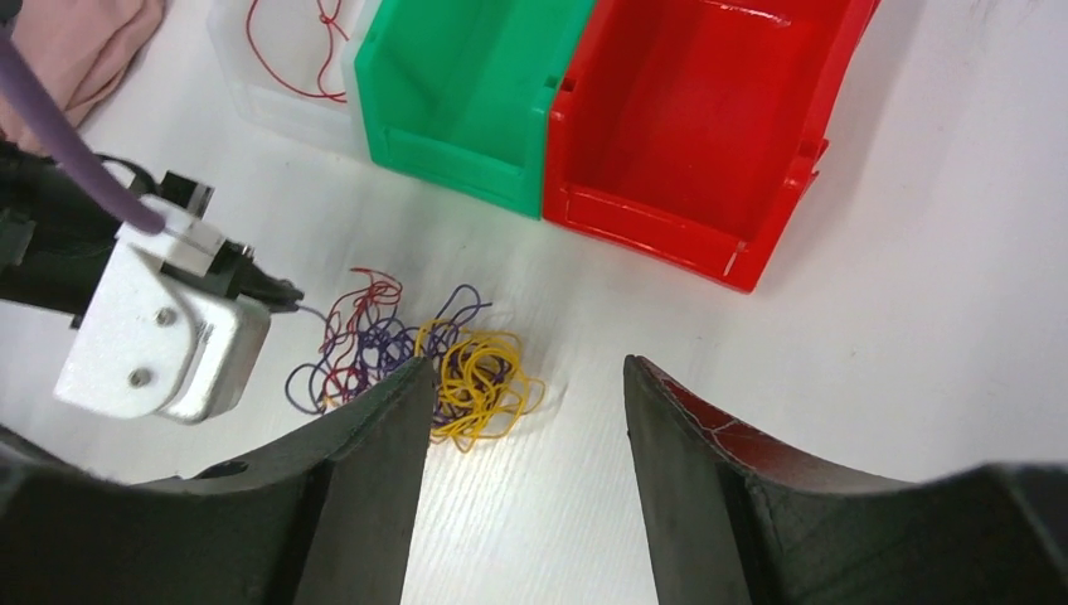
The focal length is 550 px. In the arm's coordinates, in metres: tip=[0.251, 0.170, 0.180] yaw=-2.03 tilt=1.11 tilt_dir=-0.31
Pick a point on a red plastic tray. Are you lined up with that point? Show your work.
Red plastic tray: at (702, 82)
Going straight down, the gripper lands at: (614, 391)
Offset right in the picture ≈ 0.059 m
Offset up in the picture ≈ 0.183 m
Picture right, in the arm's axes = (cos(yaw), sin(yaw)) = (cos(-2.03), sin(-2.03)) = (-0.443, -0.896)
Picture up, in the arm's axes = (-sin(yaw), cos(yaw)) = (0.896, -0.443)
Move = offset right × picture right + offset up × picture up = 0.059 × (-0.443, -0.896) + 0.183 × (0.896, -0.443) = (0.138, -0.134) m
Goal = tip + move = (0.251, 0.170) + (0.138, -0.134) = (0.389, 0.036) m
Length of the move = √(0.138² + (-0.134)²) = 0.192 m
Lined up (within 0.02 m)? 0.192 ≥ 0.02, so no
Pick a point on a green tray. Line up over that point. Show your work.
Green tray: at (461, 59)
Going straight down, the gripper lands at: (614, 391)
Offset right in the picture ≈ -0.093 m
Offset up in the picture ≈ 0.220 m
Picture right, in the arm's axes = (cos(yaw), sin(yaw)) = (cos(-2.03), sin(-2.03)) = (-0.443, -0.896)
Picture up, in the arm's axes = (-sin(yaw), cos(yaw)) = (0.896, -0.443)
Move = offset right × picture right + offset up × picture up = -0.093 × (-0.443, -0.896) + 0.220 × (0.896, -0.443) = (0.238, -0.014) m
Goal = tip + move = (0.251, 0.170) + (0.238, -0.014) = (0.489, 0.156) m
Length of the move = √(0.238² + (-0.014)²) = 0.238 m
Lined up before moving (within 0.02 m)? 0.238 ≥ 0.02, so no
